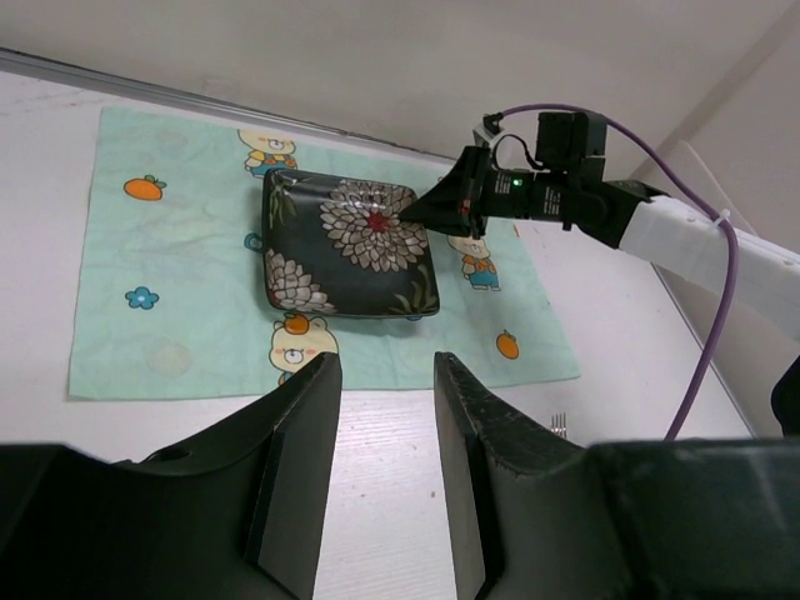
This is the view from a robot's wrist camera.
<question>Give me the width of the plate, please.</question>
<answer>approximately 19.8 cm</answer>
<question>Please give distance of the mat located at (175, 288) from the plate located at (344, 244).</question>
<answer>approximately 19.0 cm</answer>
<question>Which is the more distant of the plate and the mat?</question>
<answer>the plate</answer>
